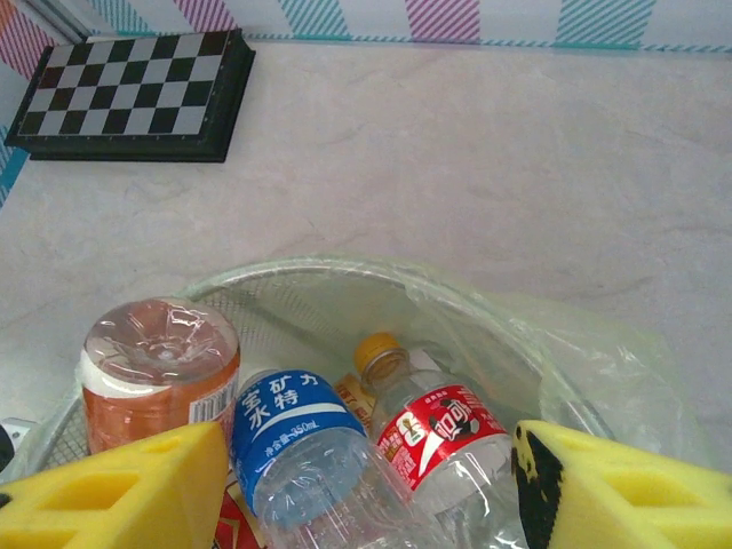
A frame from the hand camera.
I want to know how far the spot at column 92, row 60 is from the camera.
661 mm.
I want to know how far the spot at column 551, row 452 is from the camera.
74 mm.
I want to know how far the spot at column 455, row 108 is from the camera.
520 mm.
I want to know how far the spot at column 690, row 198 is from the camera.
423 mm.
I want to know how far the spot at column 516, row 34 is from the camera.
527 mm.
